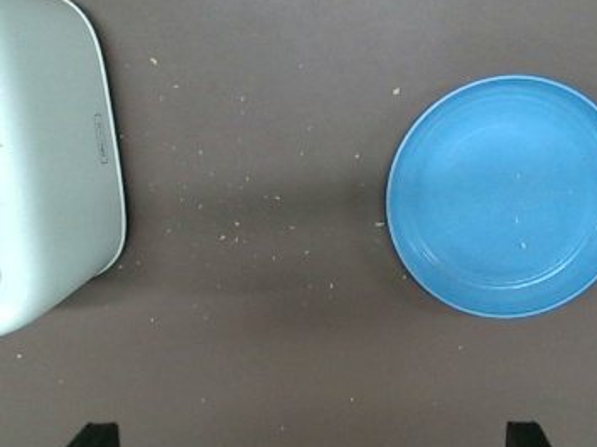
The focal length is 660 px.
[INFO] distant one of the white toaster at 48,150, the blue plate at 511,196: The blue plate
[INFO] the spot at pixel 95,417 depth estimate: 615 mm
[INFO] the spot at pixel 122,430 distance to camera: 616 mm
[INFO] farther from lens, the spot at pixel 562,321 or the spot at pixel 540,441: The spot at pixel 562,321
